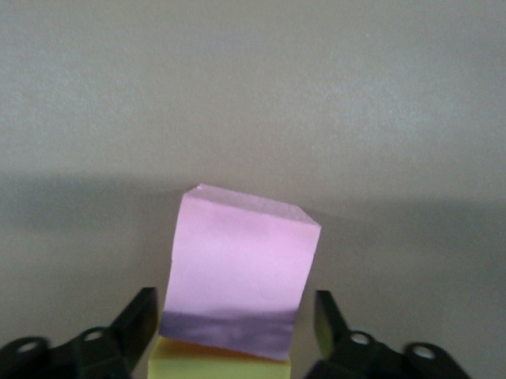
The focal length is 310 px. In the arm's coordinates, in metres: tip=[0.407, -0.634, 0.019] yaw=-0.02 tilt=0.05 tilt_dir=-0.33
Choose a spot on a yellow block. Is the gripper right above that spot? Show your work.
Yellow block: at (222, 365)
Spot straight below the gripper: (236, 308)
Offset right in the image ≈ -0.006 m
Offset up in the image ≈ -0.009 m
Image right, in the arm's axes = (cos(yaw), sin(yaw)) = (cos(-0.02), sin(-0.02)) = (1.000, -0.020)
Image up, in the arm's axes = (-sin(yaw), cos(yaw)) = (0.020, 1.000)
Move = offset right * image right + offset up * image up = -0.006 * (1.000, -0.020) + (-0.009) * (0.020, 1.000) = (-0.006, -0.009) m
Goal = tip + move = (0.407, -0.634) + (-0.006, -0.009) = (0.401, -0.643) m
Distance to move = sqrt((-0.006)^2 + (-0.009)^2) = 0.011 m
Lined up (within 0.02 m)? 0.011 < 0.02, so yes
